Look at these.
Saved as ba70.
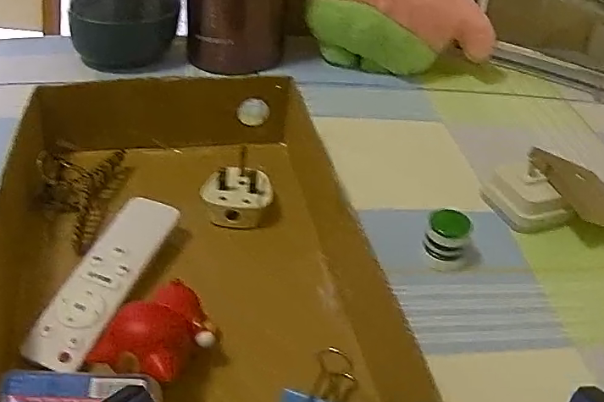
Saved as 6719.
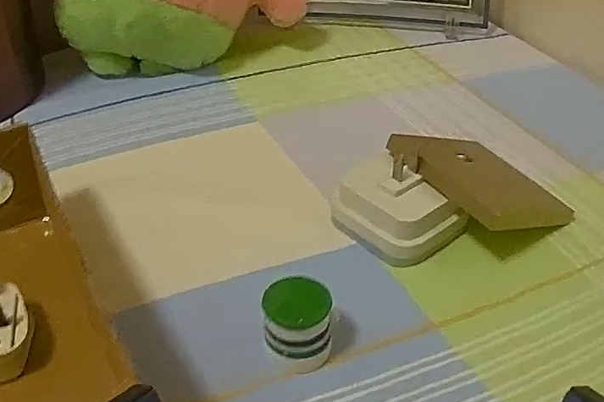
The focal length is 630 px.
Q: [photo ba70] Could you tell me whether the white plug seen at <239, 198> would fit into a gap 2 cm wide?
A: No
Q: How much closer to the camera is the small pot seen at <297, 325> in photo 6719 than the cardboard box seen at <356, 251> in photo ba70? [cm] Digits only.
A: 10.3
